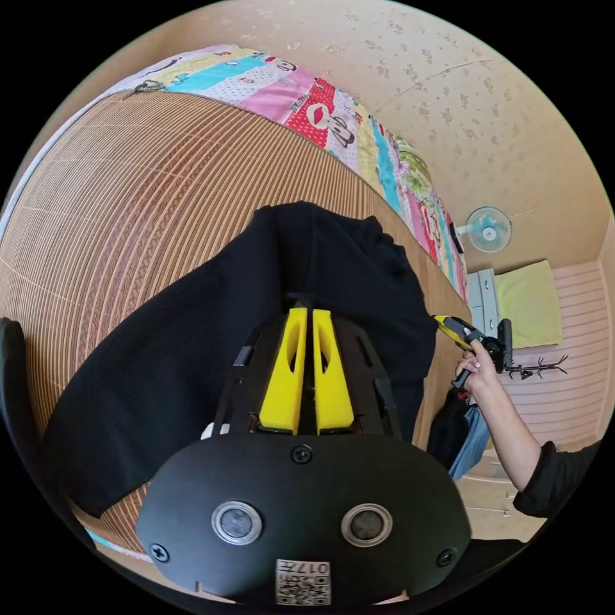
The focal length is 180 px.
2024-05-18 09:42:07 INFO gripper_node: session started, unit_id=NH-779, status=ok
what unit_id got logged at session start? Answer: NH-779
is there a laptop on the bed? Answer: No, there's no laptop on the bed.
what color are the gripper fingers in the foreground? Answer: Bright yellow
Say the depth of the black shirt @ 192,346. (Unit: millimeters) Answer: ~144 millimetres
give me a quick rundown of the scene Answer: Fisheye view of a bedroom from a gripper held over a bed with a striped brown woven mat and a dark garment spread on it. A colorful patchwork-style fabric runs along the far edge of the bed, with a fan and drawers beyond it. On the right, a person's hand holds a second device with a yellow tip.
